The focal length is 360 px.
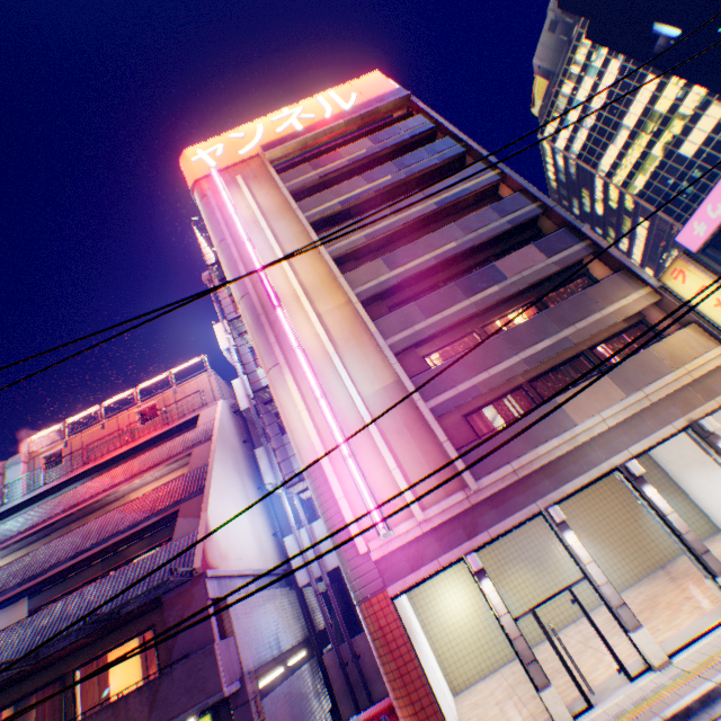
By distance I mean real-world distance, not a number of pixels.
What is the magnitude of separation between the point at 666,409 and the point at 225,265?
64.9 feet

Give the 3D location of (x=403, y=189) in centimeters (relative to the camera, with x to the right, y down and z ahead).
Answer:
(252, -990, 2091)

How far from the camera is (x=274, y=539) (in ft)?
58.9

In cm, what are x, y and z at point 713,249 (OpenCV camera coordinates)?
(2094, -658, 2138)

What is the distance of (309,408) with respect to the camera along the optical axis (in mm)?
13945

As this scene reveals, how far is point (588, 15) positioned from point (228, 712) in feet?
241

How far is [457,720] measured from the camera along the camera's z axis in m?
12.2

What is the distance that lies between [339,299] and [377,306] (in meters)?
2.01

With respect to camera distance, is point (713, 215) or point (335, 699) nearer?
point (335, 699)

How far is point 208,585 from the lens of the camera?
1081cm

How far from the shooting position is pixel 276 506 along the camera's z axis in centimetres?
2083

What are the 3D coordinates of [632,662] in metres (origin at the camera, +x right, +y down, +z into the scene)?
(7.50, 8.34, 9.94)

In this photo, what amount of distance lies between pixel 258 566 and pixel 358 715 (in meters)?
6.28

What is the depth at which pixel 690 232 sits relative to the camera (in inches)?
834

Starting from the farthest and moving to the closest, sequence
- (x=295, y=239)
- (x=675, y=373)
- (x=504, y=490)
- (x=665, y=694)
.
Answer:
(x=295, y=239) → (x=675, y=373) → (x=504, y=490) → (x=665, y=694)

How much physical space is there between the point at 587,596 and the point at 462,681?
649 cm

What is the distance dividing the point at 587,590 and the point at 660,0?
196 feet

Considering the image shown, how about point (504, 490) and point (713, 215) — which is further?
point (713, 215)

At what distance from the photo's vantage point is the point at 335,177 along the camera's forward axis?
861 inches

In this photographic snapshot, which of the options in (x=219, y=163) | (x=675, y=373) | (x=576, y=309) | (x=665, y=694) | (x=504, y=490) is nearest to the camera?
(x=665, y=694)

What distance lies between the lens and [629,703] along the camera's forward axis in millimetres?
8438

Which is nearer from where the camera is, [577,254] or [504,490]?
[504,490]

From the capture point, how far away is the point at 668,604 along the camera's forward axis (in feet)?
39.5
